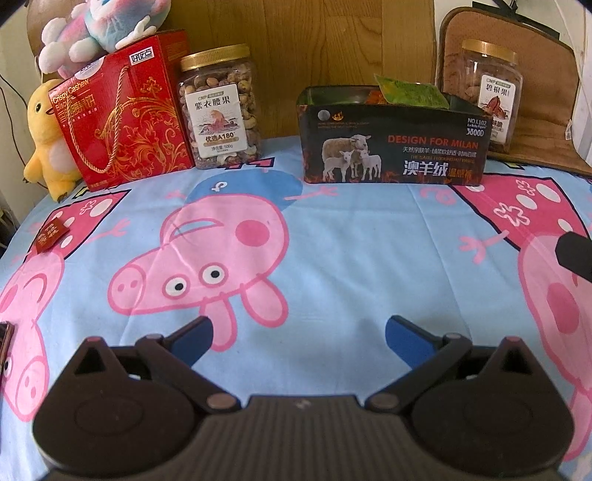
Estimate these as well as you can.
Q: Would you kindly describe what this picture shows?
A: A black gripper is in front of a table with a light blue cartoon-pig cloth, on which there are jars with gold lids, a red gift package, a black box with sheep pictured on it and some plush toys.
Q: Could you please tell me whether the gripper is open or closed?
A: It is open.
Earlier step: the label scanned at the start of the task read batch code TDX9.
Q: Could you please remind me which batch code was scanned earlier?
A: The batch code was TDX9.
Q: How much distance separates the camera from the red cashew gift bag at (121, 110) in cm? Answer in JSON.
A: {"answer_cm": 27}
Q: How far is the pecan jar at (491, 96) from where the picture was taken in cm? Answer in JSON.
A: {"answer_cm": 27}
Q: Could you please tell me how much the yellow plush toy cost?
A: I'm sorry, but I can't tell its price from the photo.
